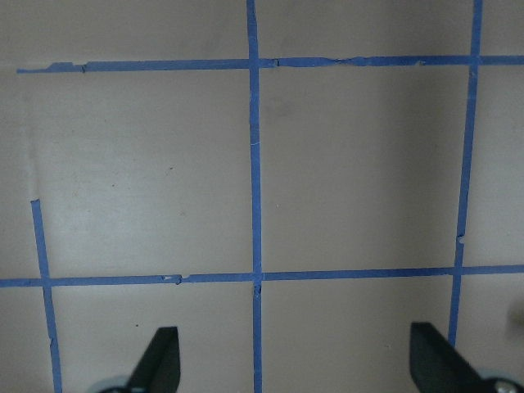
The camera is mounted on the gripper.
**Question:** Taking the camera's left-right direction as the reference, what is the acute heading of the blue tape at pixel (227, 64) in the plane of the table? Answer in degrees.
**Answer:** 1

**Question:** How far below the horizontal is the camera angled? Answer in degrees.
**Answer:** 79

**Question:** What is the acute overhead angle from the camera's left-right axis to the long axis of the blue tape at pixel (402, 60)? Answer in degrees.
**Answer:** 1

